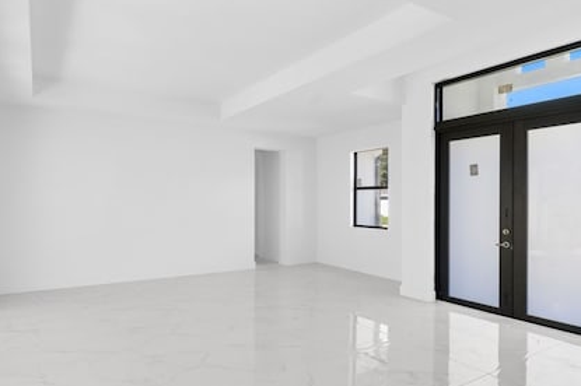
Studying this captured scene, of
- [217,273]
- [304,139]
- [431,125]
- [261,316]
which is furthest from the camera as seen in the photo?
[304,139]

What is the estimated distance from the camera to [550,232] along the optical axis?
4.58 metres

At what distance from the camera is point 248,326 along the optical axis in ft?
13.7

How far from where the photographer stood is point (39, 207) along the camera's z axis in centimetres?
536

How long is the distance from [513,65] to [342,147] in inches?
139

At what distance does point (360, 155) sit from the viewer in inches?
313

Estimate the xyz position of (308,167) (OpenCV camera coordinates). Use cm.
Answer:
(31, -51, 852)

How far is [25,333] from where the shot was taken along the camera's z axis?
3611mm

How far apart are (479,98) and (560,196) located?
138 centimetres

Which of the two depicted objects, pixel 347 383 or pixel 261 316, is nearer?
pixel 347 383

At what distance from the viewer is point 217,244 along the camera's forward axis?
23.4 feet

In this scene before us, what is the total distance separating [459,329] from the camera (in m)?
4.36

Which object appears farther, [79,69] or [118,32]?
[79,69]

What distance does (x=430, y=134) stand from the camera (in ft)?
18.1

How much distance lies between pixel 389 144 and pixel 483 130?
83.2 inches

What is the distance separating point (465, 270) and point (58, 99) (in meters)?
5.48

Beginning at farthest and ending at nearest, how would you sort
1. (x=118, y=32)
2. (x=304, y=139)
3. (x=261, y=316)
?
(x=304, y=139), (x=261, y=316), (x=118, y=32)

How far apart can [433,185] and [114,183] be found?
4.44 meters

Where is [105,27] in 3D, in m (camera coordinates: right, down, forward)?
(-1.64, -1.47, 3.55)

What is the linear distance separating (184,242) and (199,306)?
2.08 meters

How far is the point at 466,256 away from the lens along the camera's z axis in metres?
5.28

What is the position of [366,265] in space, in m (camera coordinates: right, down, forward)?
(1.27, 1.26, 7.52)

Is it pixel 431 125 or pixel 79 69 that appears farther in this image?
pixel 431 125
